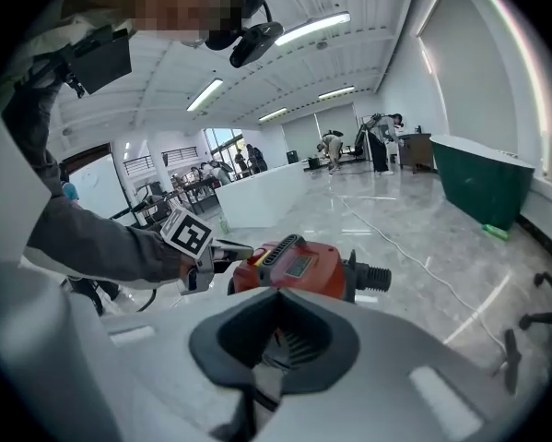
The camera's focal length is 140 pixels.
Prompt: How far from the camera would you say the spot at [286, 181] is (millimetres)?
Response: 1820 mm

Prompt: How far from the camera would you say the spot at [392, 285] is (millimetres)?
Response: 511 mm

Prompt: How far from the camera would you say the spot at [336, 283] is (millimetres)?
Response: 211 mm

